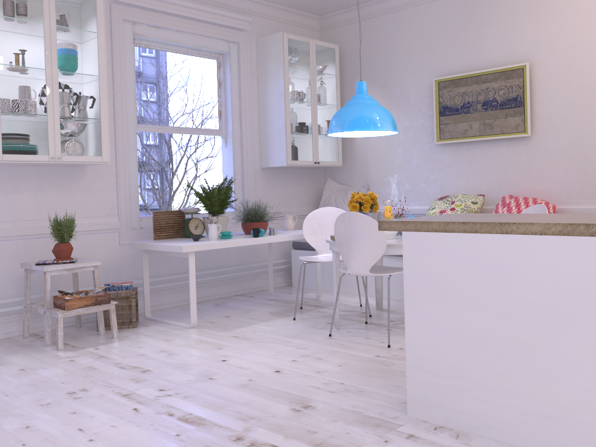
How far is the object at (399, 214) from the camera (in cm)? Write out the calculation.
Edges: (392, 201), (399, 236)
True size: about 25.8 cm
Size in the image = sqrt((399 - 392)^2 + (236 - 201)^2) = 36 px
Focal length: about 610 px
Depth = focal length * true size / size in the image = 610 * 25.8 / 36 = 437.2 cm
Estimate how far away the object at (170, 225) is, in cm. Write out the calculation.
Edges: (152, 225), (184, 225)
True size: about 26.4 cm
Size in the image = 184 - 152 = 32 px
Depth = focal length * true size / size in the image = 610 * 26.4 / 32 = 503.2 cm
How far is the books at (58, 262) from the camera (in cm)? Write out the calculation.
Edges: (35, 263), (77, 260)
True size: about 29.5 cm
Size in the image = sqrt((77 - 35)^2 + (263 - 260)^2) = 42 px
Depth = focal length * true size / size in the image = 610 * 29.5 / 42 = 428.5 cm
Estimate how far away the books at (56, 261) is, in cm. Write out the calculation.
Edges: (35, 263), (77, 260)
True size: about 29.4 cm
Size in the image = sqrt((77 - 35)^2 + (263 - 260)^2) = 42 px
Depth = focal length * true size / size in the image = 610 * 29.4 / 42 = 427.0 cm
